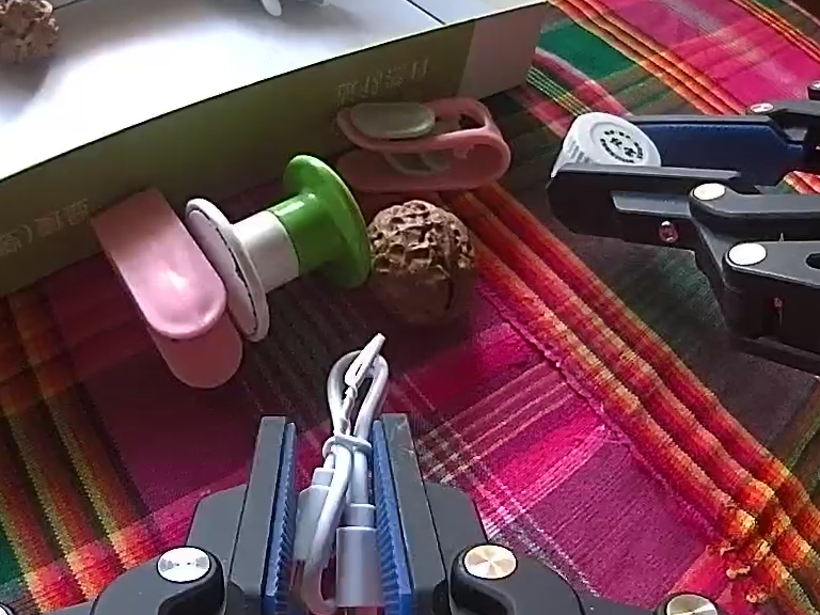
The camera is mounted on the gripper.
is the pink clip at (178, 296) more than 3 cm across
No.
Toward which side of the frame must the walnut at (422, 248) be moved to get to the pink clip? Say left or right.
Left.
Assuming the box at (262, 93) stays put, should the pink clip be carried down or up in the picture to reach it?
Up.
